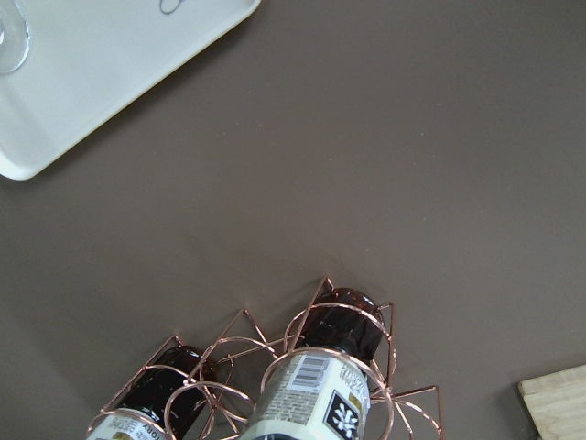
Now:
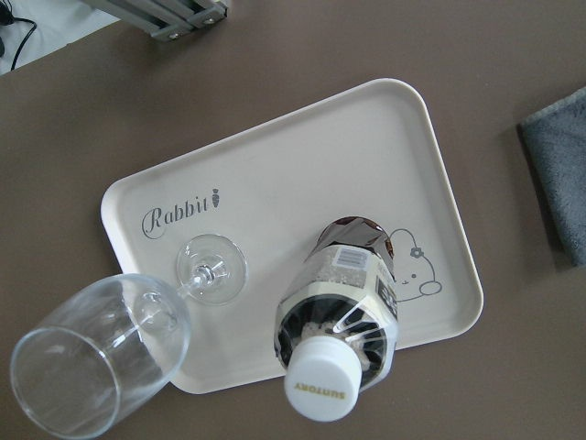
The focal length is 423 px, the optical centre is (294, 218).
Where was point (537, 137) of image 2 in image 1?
out of view
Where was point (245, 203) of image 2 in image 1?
out of view
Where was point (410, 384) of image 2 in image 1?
[232, 102]
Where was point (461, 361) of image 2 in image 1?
[274, 55]
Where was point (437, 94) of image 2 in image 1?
out of view
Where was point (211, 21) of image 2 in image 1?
out of view
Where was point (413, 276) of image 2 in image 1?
out of view
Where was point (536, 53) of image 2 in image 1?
out of view
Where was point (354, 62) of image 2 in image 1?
out of view
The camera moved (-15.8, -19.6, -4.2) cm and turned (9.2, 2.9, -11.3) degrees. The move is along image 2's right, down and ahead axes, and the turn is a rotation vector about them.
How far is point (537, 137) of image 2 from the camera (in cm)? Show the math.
Same point in image 1: out of view, so can't triangulate
Depth by eye ≈ 31.5 cm
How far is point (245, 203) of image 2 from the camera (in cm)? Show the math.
Same point in image 1: out of view, so can't triangulate
Depth by eye ≈ 38.1 cm
